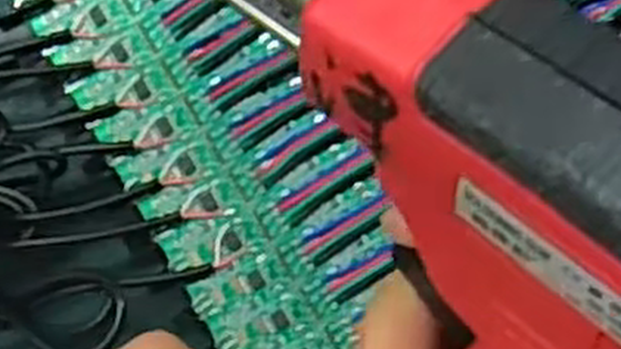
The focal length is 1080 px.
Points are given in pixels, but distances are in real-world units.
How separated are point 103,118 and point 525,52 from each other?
0.537 feet

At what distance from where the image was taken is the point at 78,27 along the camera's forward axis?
0.292m

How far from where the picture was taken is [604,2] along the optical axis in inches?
11.42

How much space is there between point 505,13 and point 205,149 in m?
0.148

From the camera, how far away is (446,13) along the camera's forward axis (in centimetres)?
15.5

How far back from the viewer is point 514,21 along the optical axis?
154 mm

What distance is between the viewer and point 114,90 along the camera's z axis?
291 mm

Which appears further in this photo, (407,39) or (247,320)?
(247,320)

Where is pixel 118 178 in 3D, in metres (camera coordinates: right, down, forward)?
(-0.052, 0.001, 0.289)

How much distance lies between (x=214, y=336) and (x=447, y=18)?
15.3 centimetres

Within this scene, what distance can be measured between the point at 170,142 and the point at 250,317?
5.2 cm

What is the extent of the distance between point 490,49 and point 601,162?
2.2 centimetres

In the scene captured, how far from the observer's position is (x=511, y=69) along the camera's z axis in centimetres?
15.0

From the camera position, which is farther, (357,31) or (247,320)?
(247,320)

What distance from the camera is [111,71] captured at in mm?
292

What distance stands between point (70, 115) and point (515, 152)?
6.78 inches

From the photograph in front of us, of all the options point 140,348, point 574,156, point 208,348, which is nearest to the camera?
point 574,156

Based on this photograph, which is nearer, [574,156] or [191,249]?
[574,156]

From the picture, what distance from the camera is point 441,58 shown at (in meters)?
0.152

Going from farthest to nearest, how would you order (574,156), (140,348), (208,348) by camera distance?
(208,348)
(140,348)
(574,156)

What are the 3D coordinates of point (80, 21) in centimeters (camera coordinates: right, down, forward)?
(-6.4, -4.2, 29.2)

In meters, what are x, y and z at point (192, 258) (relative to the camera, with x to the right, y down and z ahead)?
(-0.032, 0.023, 0.287)

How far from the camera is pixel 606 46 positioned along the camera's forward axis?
151 mm
